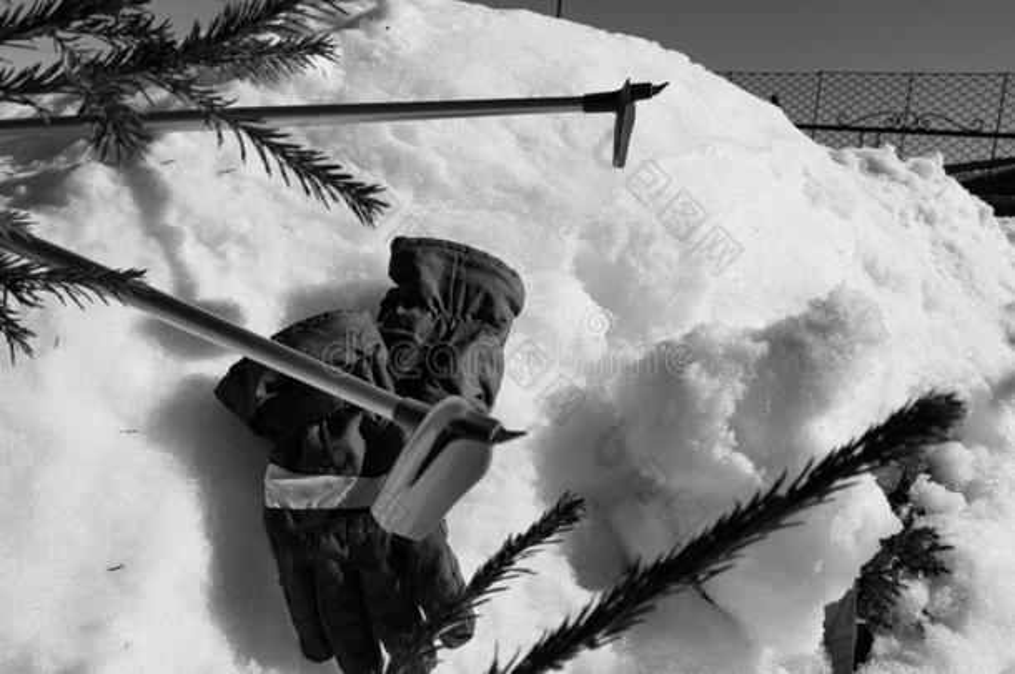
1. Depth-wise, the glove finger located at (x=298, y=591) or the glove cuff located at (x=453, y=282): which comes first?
glove finger
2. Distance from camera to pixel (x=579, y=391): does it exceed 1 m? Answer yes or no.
No.
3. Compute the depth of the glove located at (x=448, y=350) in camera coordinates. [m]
0.708
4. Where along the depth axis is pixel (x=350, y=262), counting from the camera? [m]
0.808
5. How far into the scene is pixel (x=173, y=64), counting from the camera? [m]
0.439
